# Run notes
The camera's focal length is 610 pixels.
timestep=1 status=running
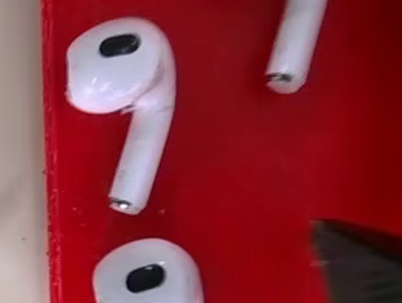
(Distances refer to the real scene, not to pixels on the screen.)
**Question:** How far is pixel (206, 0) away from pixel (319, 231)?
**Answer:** 0.048 metres

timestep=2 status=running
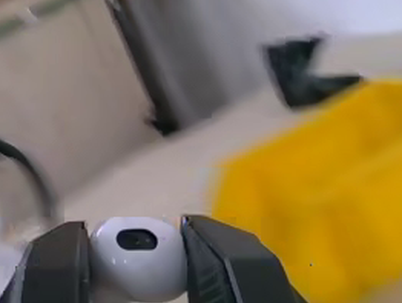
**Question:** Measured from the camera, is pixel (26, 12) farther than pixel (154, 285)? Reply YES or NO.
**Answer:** YES

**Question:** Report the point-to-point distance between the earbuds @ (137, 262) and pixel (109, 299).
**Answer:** 0.008 metres

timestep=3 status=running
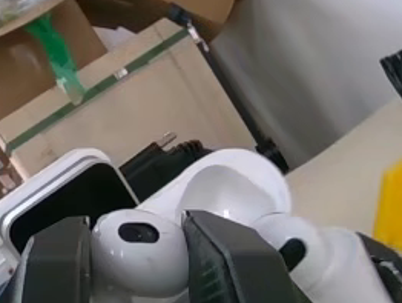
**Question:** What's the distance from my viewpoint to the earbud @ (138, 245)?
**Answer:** 0.098 metres

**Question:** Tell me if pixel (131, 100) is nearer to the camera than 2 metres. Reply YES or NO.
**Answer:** YES

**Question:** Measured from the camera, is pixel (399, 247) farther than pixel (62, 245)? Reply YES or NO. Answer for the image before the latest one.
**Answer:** YES

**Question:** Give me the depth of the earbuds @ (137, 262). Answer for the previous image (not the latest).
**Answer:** 0.094 metres

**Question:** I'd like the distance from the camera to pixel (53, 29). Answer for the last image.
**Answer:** 1.072 metres

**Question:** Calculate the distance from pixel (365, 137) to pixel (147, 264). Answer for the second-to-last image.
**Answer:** 0.407 metres

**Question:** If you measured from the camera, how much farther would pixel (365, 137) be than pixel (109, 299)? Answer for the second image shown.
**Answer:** 0.384 metres

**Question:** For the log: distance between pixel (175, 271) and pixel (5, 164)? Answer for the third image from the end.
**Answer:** 0.039 metres

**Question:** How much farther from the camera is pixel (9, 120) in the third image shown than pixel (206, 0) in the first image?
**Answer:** 0.915 metres

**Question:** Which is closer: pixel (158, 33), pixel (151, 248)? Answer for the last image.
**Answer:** Pixel (151, 248)

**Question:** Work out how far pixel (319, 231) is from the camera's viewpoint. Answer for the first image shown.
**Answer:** 0.100 metres

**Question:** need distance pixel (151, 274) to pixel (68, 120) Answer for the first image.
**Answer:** 0.033 metres

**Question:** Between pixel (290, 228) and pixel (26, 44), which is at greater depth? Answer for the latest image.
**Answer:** Pixel (26, 44)

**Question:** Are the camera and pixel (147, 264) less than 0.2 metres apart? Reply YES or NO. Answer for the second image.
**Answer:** YES

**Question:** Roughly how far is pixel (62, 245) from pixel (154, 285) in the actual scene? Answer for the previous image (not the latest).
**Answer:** 0.018 metres

